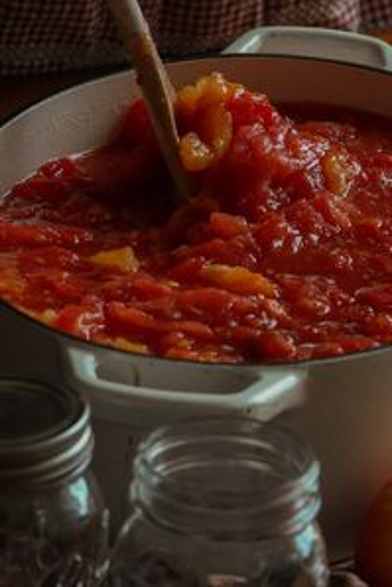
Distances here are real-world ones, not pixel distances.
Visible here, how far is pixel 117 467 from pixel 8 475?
0.43 ft

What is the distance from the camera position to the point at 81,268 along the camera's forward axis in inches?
48.0

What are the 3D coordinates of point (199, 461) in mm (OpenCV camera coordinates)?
(2, 88, 958)

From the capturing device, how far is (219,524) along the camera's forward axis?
919 mm

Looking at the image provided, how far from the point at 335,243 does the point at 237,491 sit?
0.36m

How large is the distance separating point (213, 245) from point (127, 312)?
110 mm

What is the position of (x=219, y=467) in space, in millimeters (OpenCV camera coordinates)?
(12, 91, 955)

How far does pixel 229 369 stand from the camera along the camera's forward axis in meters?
0.99

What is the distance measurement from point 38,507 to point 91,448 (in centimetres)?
4

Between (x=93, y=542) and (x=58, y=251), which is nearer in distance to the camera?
(x=93, y=542)

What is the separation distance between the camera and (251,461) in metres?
0.96

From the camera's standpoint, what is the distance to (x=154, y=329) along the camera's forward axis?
1122 mm

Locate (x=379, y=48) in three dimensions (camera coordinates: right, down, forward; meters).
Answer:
(0.16, -0.21, 1.52)

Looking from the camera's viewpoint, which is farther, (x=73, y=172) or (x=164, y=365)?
(x=73, y=172)

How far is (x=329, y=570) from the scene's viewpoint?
1.10 metres

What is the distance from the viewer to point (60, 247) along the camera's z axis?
1249 millimetres

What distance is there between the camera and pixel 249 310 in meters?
1.15

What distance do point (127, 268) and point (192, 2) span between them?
726mm

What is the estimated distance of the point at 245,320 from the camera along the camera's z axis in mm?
1143

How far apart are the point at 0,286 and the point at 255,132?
9.3 inches

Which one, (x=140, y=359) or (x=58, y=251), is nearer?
(x=140, y=359)
